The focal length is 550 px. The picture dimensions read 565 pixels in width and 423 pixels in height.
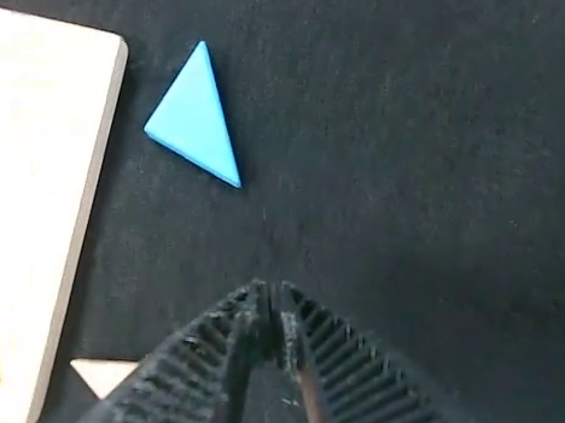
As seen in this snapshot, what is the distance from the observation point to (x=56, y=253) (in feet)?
0.552

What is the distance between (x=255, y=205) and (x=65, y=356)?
73 mm

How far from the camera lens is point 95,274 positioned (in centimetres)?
17.3

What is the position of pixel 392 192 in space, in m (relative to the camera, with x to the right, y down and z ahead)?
(0.036, -0.006, 0.176)

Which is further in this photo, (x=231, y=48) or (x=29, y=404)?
(x=231, y=48)

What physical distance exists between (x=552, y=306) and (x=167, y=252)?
123mm

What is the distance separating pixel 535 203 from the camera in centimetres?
17.5

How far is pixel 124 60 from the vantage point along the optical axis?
0.181 meters

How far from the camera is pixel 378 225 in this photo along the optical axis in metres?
0.174

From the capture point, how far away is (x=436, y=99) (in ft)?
0.593

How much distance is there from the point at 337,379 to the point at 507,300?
95 millimetres

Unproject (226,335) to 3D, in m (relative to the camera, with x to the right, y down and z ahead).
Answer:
(-0.012, 0.026, 0.113)

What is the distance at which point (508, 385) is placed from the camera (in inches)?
6.57

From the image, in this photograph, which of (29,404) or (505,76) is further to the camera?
(505,76)

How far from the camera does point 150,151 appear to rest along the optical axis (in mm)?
178

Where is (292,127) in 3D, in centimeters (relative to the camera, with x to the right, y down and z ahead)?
(0.3, -2.8, 17.9)

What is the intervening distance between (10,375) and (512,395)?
0.495ft

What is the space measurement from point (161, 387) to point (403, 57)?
0.135 m

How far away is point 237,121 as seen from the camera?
180mm

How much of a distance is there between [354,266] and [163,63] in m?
0.091

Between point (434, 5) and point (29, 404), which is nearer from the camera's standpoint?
point (29, 404)
